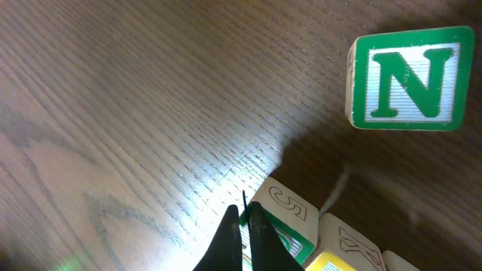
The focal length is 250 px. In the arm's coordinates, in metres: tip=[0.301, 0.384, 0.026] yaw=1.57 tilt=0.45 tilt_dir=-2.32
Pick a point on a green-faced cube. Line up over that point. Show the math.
Green-faced cube: at (296, 242)
Where the gripper would land: (260, 194)
Offset right in the picture ≈ 0.022 m
Offset up in the picture ≈ -0.005 m
Picture right, in the arm's axes = (cos(yaw), sin(yaw)) = (cos(1.57), sin(1.57)) = (0.001, 1.000)
Picture up, in the arm's axes = (-sin(yaw), cos(yaw)) = (-1.000, 0.001)
Move = offset right × picture right + offset up × picture up = 0.022 × (0.001, 1.000) + (-0.005) × (-1.000, 0.001) = (0.005, 0.022) m
New position = tip + move = (0.301, 0.384) + (0.005, 0.022) = (0.306, 0.406) m
Distance to move = √(0.005² + 0.022²) = 0.023 m
Lined up before the move (within 0.02 m)? 0.023 ≥ 0.02, so no
